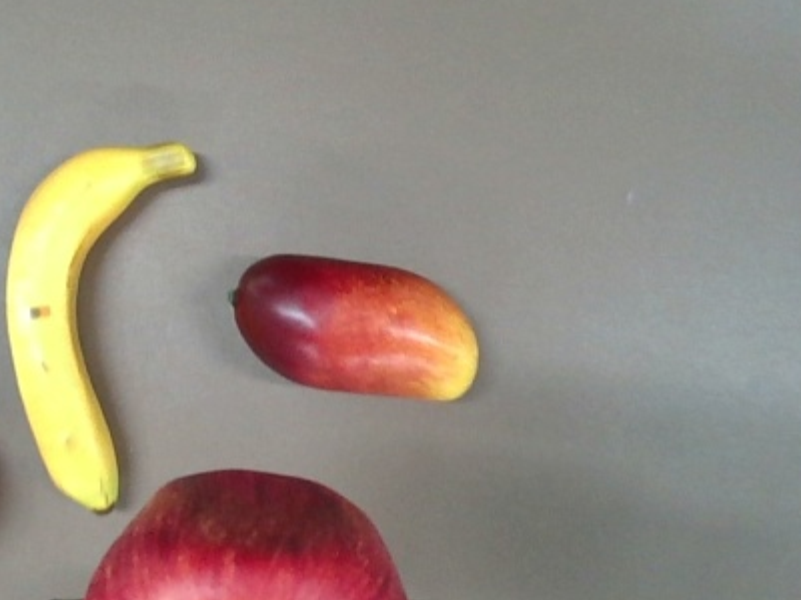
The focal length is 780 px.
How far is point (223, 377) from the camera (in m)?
0.415
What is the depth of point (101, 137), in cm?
41.0
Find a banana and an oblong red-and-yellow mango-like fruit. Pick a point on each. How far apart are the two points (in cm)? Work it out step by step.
Banana: at (89, 191), depth ≈ 37.8 cm
Oblong red-and-yellow mango-like fruit: at (337, 325), depth ≈ 35.6 cm
Offset in the image plane ≈ 13.7 cm
Depth offset = 37.8 − 35.6 = 2.2 cm
Total distance = √(offset in the image plane² + depth offset²) = √(13.7² + 2.2²) = 13.9 cm
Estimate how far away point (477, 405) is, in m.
0.412
